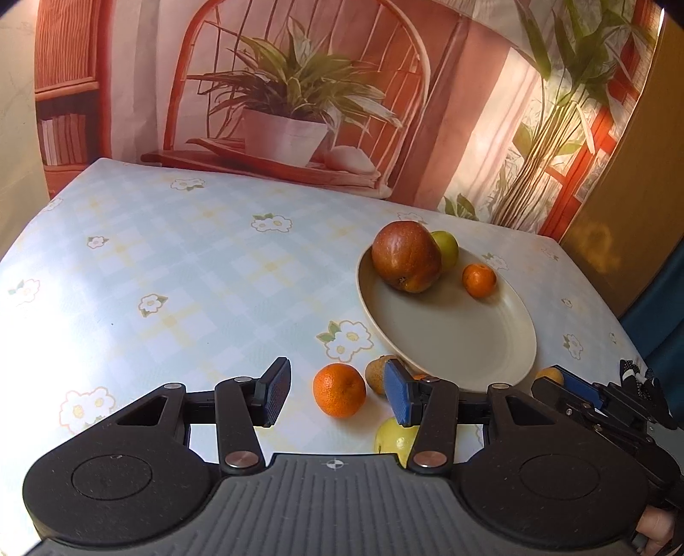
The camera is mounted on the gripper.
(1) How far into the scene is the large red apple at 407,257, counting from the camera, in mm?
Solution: 277
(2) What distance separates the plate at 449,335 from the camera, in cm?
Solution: 28.4
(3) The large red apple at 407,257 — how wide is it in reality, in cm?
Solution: 7.0
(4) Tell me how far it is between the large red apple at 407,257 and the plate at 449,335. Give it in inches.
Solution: 3.3
